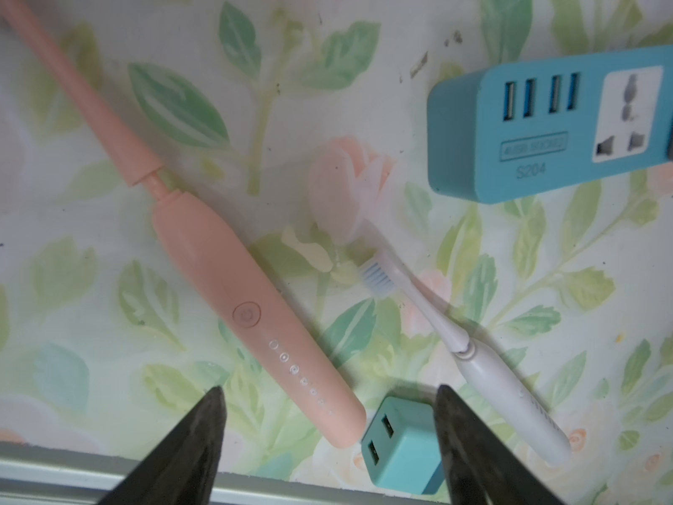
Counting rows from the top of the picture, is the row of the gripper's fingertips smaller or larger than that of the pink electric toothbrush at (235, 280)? Larger
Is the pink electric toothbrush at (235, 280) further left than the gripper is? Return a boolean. True
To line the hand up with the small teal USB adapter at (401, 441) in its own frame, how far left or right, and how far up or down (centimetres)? right 3.7, down 7.2
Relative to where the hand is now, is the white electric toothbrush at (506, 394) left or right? right
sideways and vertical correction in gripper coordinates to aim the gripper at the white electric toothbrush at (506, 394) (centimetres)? right 10.3, down 6.2
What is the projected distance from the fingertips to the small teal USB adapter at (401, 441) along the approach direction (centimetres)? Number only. 3.0
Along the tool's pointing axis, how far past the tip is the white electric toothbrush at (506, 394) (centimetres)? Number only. 5.0
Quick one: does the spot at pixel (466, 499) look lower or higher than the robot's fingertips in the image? Lower
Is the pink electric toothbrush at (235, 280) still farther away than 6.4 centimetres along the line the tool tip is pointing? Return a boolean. False
